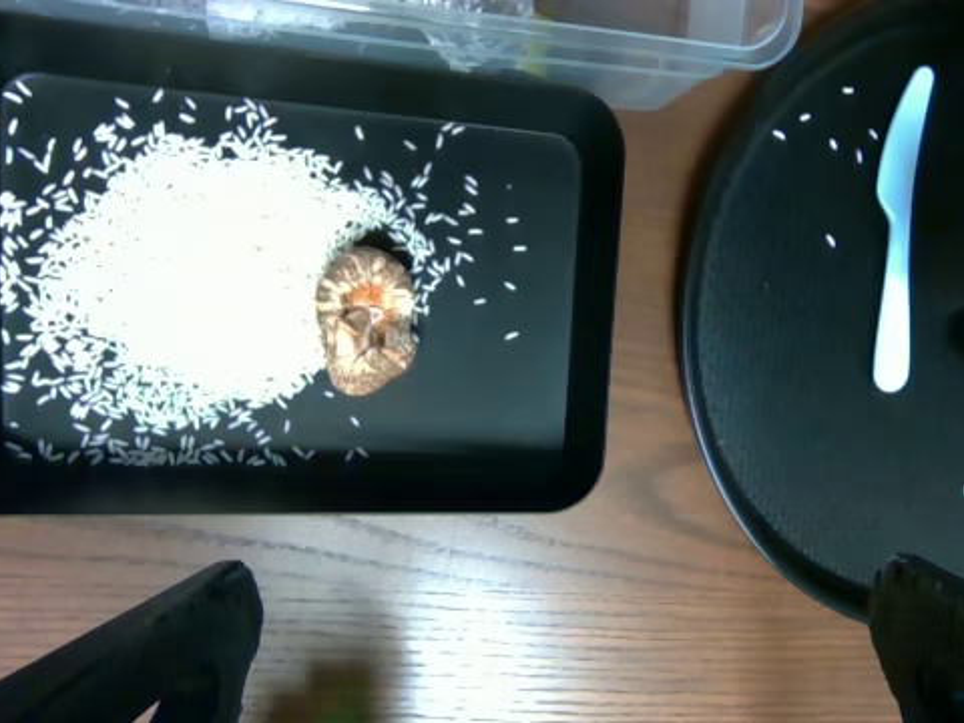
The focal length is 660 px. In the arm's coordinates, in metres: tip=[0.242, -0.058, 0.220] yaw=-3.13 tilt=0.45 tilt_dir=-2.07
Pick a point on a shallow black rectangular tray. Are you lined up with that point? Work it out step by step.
Shallow black rectangular tray: at (485, 428)
Where the gripper would land: (457, 398)
Gap right in the image ≈ 0.013 m
Gap up in the image ≈ -0.016 m
Image right, in the arm's axes = (cos(yaw), sin(yaw)) = (cos(-3.13), sin(-3.13)) = (-1.000, -0.012)
Image up, in the arm's axes = (-sin(yaw), cos(yaw)) = (0.012, -1.000)
Move = gap right × image right + gap up × image up = 0.013 × (-1.000, -0.012) + (-0.016) × (0.012, -1.000) = (-0.013, 0.016) m
New position = tip + move = (0.242, -0.058) + (-0.013, 0.016) = (0.229, -0.042) m
Distance to move = √((-0.013)² + 0.016²) = 0.021 m
Lined up (within 0.02 m)? 0.021 ≥ 0.02, so no
